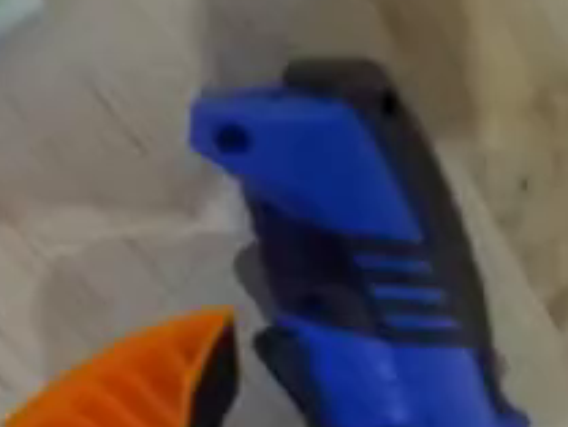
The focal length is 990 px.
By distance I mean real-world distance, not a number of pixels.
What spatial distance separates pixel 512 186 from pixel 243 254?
7.0 cm

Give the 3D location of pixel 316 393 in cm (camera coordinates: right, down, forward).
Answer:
(0.8, 4.2, 23.3)

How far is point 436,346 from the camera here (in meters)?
0.224

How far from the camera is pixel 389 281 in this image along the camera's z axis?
21.7 cm

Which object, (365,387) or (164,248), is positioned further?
(164,248)

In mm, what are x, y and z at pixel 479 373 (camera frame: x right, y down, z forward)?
(46, 38, 229)

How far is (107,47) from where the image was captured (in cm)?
22.9

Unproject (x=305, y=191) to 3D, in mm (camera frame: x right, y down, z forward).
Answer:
(5, -4, 210)

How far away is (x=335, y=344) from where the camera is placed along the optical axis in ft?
0.732

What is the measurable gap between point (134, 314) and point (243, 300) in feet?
0.086

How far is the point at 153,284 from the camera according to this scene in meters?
0.252

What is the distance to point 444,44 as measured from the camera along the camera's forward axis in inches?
9.30

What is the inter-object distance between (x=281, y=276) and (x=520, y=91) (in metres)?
0.076

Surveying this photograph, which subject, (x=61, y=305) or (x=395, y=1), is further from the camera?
(x=61, y=305)

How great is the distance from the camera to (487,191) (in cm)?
25.2

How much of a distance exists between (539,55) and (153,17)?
90mm

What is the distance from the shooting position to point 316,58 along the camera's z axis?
230 mm

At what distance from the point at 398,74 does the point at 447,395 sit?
0.252ft

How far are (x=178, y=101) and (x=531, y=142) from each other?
0.284ft

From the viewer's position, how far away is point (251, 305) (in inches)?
10.10
